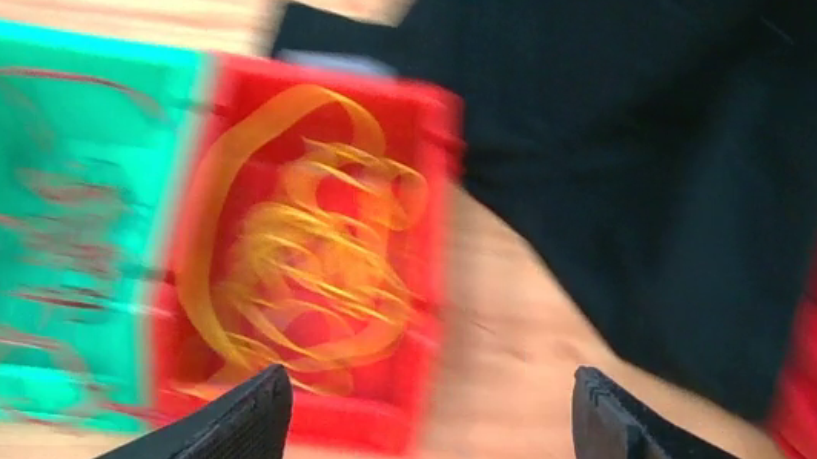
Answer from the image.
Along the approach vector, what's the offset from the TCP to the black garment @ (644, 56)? 225 mm.
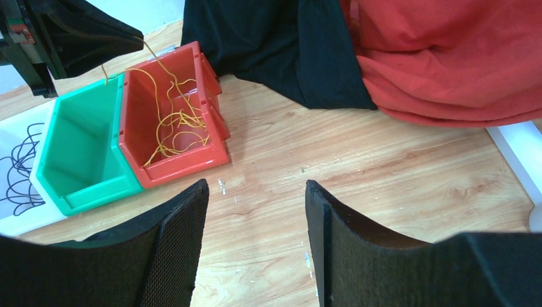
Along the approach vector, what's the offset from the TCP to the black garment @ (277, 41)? 318 mm.
